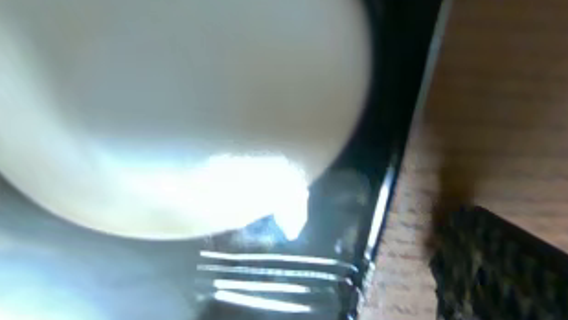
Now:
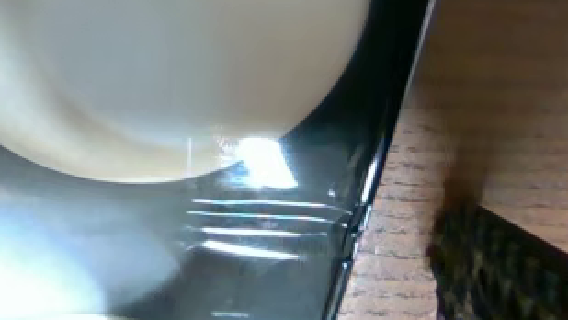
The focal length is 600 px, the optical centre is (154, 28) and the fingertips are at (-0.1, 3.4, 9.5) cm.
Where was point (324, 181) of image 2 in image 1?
[331, 237]
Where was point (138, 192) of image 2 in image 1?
[157, 246]
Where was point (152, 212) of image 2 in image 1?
[170, 265]
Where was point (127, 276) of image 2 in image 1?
out of view
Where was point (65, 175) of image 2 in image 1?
[90, 230]
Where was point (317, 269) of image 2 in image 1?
out of view
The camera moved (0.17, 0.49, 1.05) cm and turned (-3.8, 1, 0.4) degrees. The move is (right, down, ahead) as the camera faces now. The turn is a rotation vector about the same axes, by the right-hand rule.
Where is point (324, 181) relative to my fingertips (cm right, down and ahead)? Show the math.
In image 1: (331, 237)
Lens distortion: small, but there's too little parallax to triangulate reliably
Depth ≈ 8.4 cm
Right of the camera = (x - centre x) × depth / focal length = (324 - 154) × 8.4 / 600 = 2.4 cm
Down from the camera = (y - centre y) × depth / focal length = (181 - 28) × 8.4 / 600 = 2.1 cm
From the fingertips = (right, down, depth) - fingertips = (2.4, 2.1, 8.4) - (-0.1, 3.4, 9.5) = (2.5, -1.3, -1.1) cm
Between the fingers? maybe
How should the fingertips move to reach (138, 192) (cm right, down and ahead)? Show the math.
In image 1: (157, 246)
Lens distortion: small, but there's too little parallax to triangulate reliably
Depth ≈ 8.3 cm
Right of the camera = (x - centre x) × depth / focal length = (138 - 154) × 8.3 / 600 = -0.2 cm
Down from the camera = (y - centre y) × depth / focal length = (192 - 28) × 8.3 / 600 = 2.3 cm
From the fingertips = (right, down, depth) - fingertips = (-0.2, 2.3, 8.3) - (-0.1, 3.4, 9.5) = (-0.1, -1.1, -1.2) cm
Between the fingers? maybe
